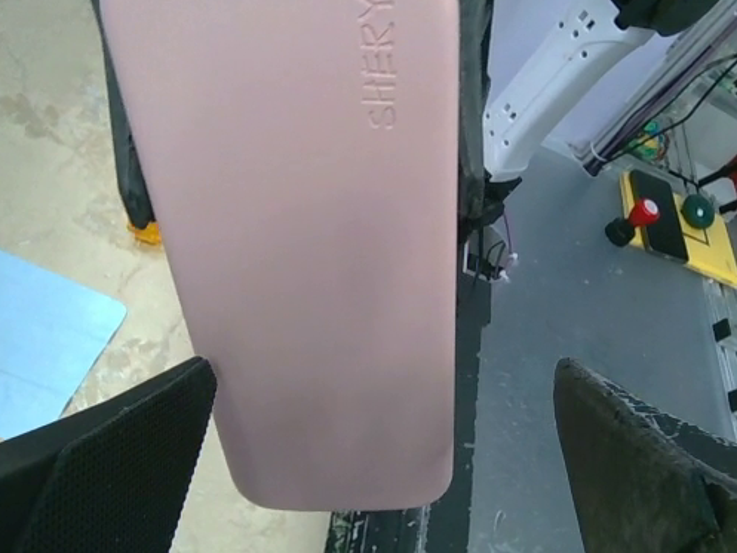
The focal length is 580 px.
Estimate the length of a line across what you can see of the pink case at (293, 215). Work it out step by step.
Actual span ≈ 6.6 cm
Opposite edges: (159, 220), (455, 210)
Apparent span = √((455 - 159)² + (220 - 210)²) = 296 px
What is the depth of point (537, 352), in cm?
69.0
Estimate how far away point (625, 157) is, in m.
1.002
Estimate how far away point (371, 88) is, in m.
0.111
